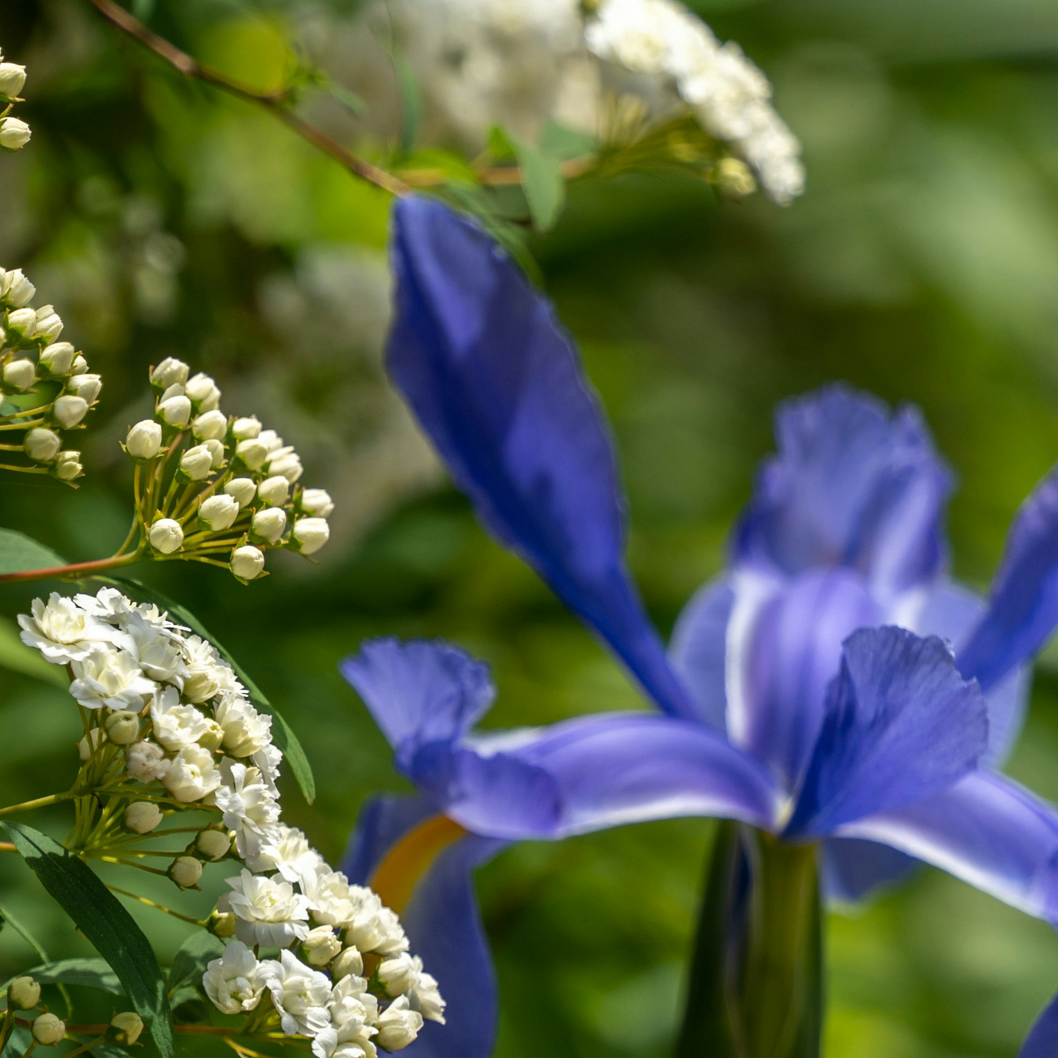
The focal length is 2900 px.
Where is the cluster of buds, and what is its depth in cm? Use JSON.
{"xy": [218, 480], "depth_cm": 23.8}
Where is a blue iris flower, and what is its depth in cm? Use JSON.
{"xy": [812, 692], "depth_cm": 30.0}
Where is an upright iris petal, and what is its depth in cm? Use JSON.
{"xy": [517, 424], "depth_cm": 28.9}
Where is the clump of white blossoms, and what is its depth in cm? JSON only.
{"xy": [227, 811], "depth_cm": 22.2}
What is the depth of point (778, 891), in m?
0.293
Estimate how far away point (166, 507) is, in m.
0.236
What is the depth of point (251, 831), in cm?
22.4
